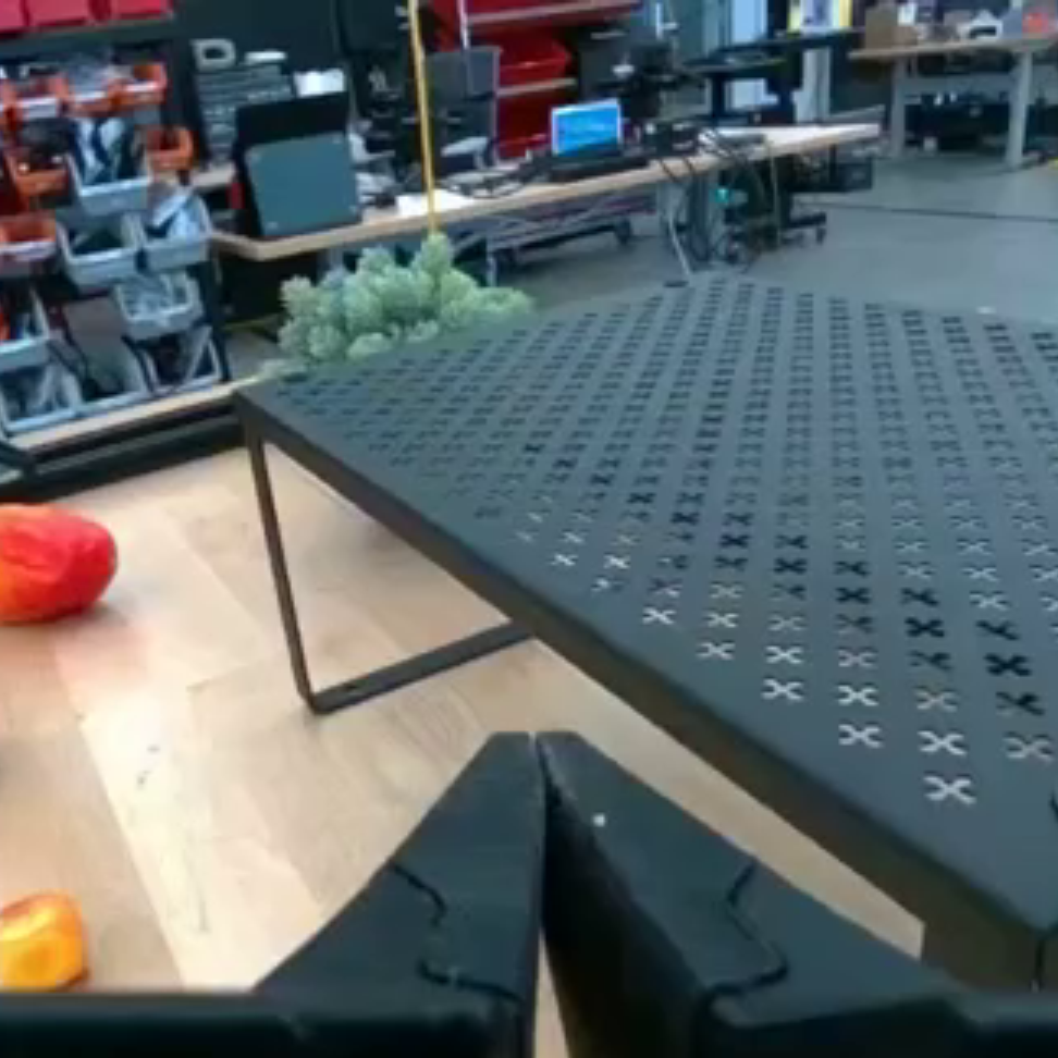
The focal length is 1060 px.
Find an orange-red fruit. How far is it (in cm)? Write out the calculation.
Position in the image: (17, 560)
Endpoints: (14, 507), (14, 622)
Size in pixels = 622 − 507 = 115 px
Physical size ≈ 6.1 cm
Distance = focal length × physical size / size in pixels = 1060 × 6.1 / 115 = 56.2 cm
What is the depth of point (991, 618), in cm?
18.2
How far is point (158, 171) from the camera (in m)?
2.23
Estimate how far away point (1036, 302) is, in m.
3.58
